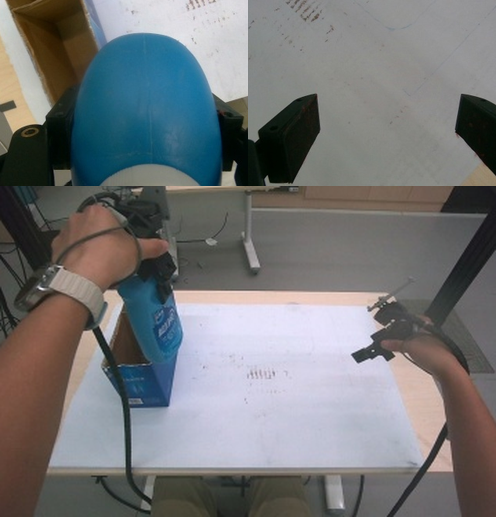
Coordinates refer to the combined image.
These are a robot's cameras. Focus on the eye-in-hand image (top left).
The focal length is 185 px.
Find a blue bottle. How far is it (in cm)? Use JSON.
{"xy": [145, 110], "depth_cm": 6.6}
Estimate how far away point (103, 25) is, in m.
0.40
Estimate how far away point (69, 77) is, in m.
0.38
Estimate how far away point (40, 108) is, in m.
0.45
